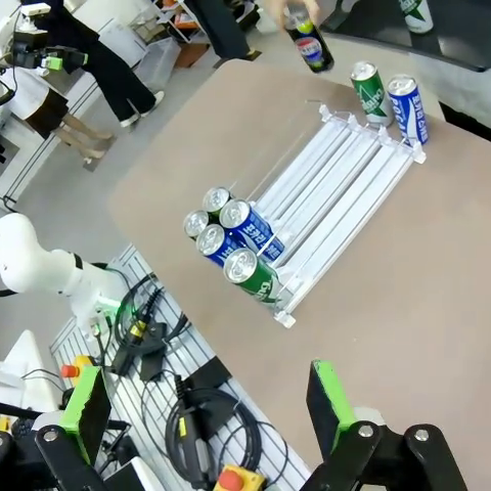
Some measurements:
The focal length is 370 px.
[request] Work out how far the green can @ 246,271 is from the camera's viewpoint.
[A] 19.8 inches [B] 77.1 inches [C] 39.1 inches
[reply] [A]
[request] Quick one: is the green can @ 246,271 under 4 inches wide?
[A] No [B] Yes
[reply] [B]
